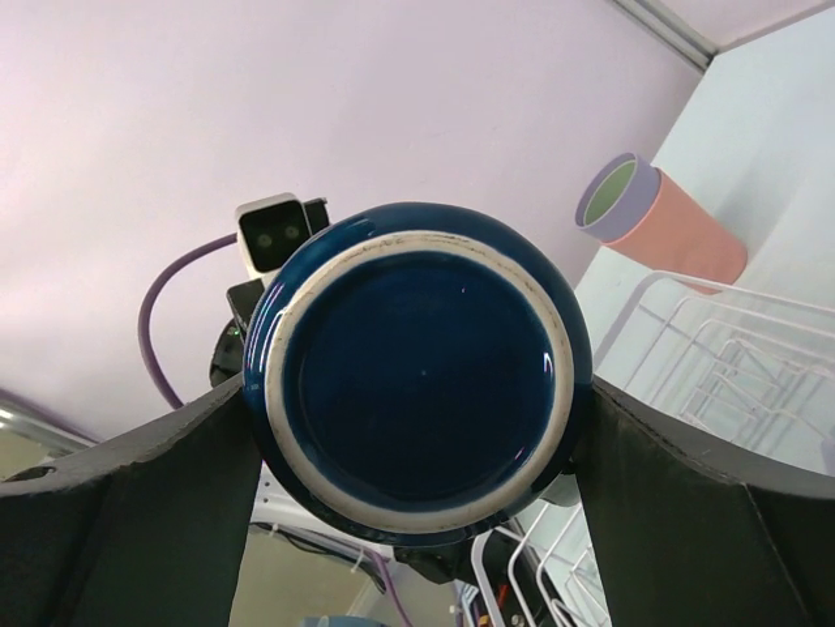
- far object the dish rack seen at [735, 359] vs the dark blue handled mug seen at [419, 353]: The dish rack
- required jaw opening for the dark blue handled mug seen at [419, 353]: 79 mm
